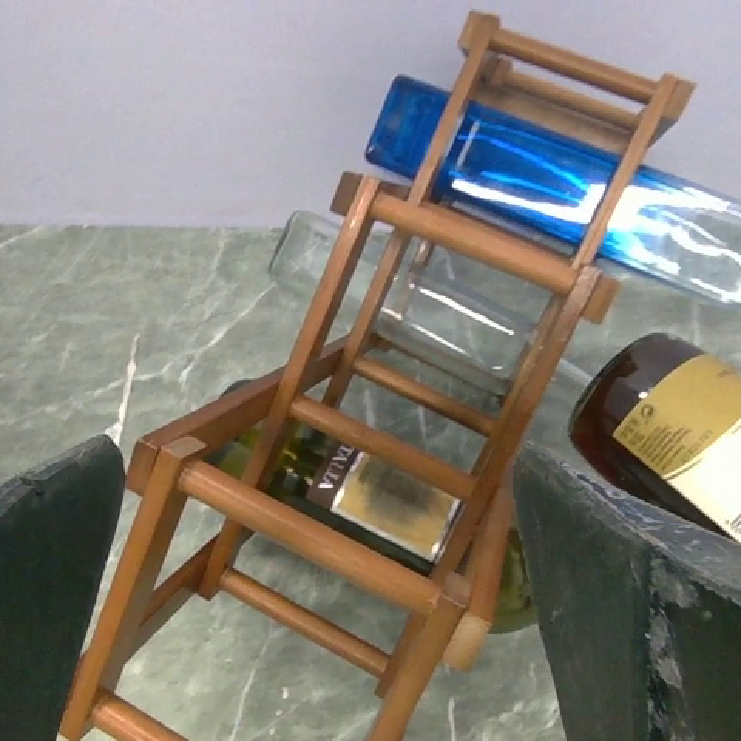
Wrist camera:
Q1. To keep away from the wine rack near 446,598, should the gripper head left or head right?
(A) left
(B) right
A1. A

Q2. Alignment check: must the wine bottle near 683,431 move left or right in the picture to be in line with the fixed gripper?
(A) right
(B) left
A2. B

Q3. Locate the wine bottle near 683,431 first; is the green bottle near 332,482 on its left or right side in the image?
(A) right
(B) left
A3. B

Q4. Relative to where the green bottle near 332,482 is, is the wine rack near 446,598 closer to the lens or farther from it?
(A) closer
(B) farther
A4. A

Q5. Assuming the wine bottle near 683,431 stays put, should the wine rack near 446,598 be carried down or up in the picture to reach it?
(A) up
(B) down
A5. A

Q6. To put the green bottle near 332,482 at the wine rack near 446,598, which way in the frame must it move? Choose up or down.
(A) up
(B) down
A6. B

